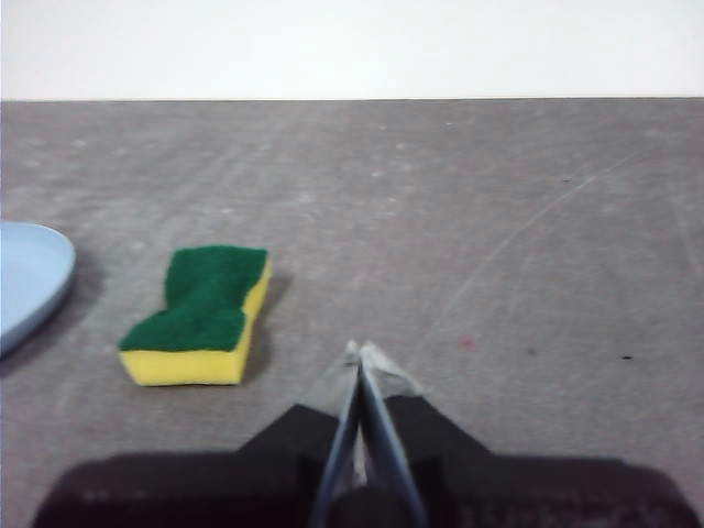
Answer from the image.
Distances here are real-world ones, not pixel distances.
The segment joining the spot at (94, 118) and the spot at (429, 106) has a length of 51.3 cm.
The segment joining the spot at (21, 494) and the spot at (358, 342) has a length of 19.1 cm.
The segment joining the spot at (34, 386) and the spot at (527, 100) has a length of 67.9 cm.
